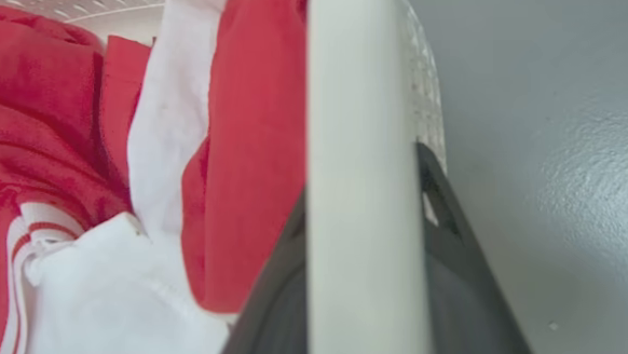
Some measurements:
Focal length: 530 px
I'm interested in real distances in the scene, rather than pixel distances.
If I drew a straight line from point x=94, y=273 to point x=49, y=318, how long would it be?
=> 0.8 inches
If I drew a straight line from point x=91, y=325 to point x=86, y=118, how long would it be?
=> 2.7 inches
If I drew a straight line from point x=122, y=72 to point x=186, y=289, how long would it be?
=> 3.1 inches
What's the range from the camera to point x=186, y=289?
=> 6.6 inches
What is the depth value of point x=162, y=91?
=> 6.7 inches
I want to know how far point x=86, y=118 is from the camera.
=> 7.4 inches
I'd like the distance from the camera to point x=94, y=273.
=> 6.7 inches
